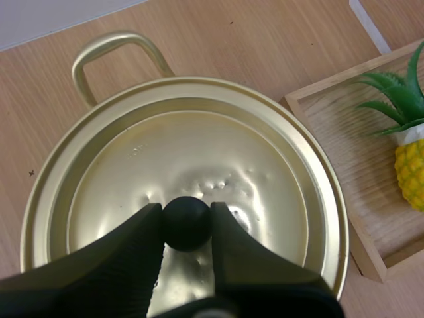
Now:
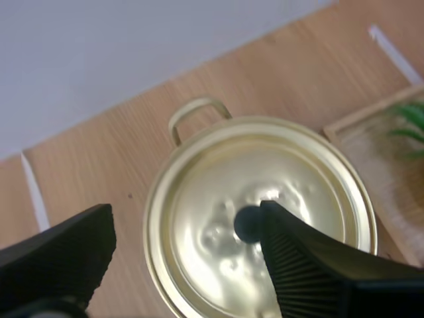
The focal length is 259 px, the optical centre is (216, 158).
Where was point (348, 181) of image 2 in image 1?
[314, 166]
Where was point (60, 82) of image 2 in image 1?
out of view
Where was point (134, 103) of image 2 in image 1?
[39, 46]
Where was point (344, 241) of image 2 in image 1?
[306, 242]
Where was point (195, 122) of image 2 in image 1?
[125, 80]
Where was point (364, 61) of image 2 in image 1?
[334, 19]
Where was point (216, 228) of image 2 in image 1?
hidden
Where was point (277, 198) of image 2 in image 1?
[223, 187]
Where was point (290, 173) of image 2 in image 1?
[243, 153]
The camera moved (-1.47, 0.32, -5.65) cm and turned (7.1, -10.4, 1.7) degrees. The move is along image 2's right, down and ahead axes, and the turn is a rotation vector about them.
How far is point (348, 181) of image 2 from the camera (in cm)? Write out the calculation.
In image 1: (314, 166)
Lens distortion: small
Without the rotation = (314, 166) rotated by (-7.1, 10.4, -1.7) degrees = (375, 197)
Shift in x = 375 - 348 = 27 px
Pixels from centre = 375 - 216 = 159 px
Depth = (focal length * move right - pixels from centre * move ahead) / shift = (259 * (-1.47) - 159 * (-5.65)) / 27 = (-380.73 - (-898.35)) / 27 = 517.62 / 27 = 19.2 cm
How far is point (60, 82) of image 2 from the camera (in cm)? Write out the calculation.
In image 1: out of view, so can't triangulate
Estimated depth ~ 25.9 cm
